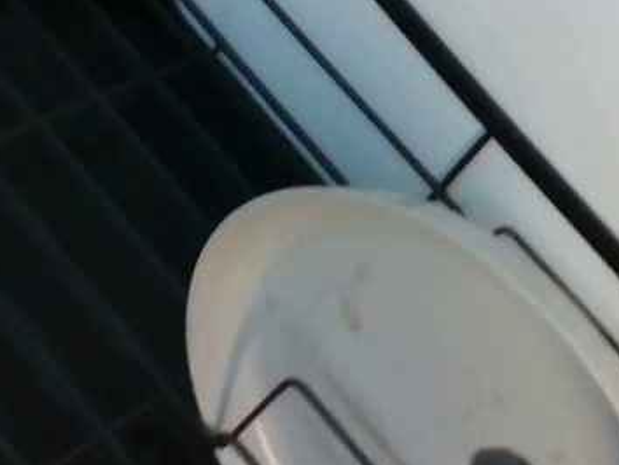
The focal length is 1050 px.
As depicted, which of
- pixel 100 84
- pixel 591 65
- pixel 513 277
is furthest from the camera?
pixel 100 84

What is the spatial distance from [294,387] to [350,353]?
3.2 centimetres

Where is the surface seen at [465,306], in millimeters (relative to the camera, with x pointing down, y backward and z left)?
(24, -332, -50)

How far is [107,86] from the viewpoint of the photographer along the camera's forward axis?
525mm

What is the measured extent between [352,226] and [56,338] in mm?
163

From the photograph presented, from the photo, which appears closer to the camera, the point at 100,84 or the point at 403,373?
the point at 403,373

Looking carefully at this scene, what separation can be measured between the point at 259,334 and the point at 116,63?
194 mm

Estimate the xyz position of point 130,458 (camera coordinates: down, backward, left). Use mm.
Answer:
(91, -432, 71)

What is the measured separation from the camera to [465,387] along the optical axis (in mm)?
350

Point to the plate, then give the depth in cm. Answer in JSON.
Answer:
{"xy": [371, 359], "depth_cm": 37.6}

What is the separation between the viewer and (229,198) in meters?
0.514

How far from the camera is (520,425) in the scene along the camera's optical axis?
0.338m

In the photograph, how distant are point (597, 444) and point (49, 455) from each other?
218 millimetres

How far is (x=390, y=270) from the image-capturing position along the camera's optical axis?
34.8cm

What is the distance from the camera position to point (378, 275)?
35.4 cm

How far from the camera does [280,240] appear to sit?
37.1 cm

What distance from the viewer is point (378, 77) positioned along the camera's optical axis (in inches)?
19.23

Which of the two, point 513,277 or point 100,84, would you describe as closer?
point 513,277
